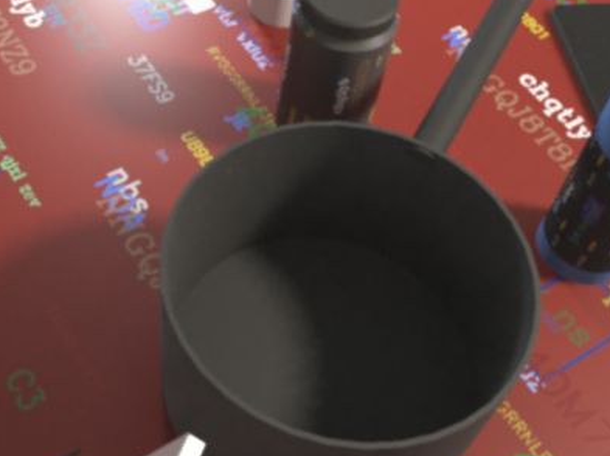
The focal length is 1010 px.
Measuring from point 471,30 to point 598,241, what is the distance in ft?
0.800

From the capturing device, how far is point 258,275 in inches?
25.60

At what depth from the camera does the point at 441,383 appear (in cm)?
62.4

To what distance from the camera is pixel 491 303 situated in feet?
1.966

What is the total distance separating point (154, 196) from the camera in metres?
0.680

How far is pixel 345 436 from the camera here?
1.953 feet

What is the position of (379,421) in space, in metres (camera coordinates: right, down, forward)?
(0.043, 0.113, 0.604)

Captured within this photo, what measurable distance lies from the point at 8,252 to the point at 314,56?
9.16 inches

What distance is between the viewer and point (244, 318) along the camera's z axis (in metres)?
0.631

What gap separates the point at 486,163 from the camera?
73.6 cm

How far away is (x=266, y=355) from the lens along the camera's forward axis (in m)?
0.618

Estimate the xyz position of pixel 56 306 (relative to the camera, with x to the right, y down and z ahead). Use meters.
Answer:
(-0.154, 0.049, 0.622)

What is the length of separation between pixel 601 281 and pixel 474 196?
0.153 meters

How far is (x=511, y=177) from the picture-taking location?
732 mm

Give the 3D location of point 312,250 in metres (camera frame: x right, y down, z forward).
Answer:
(0.005, 0.015, 0.667)
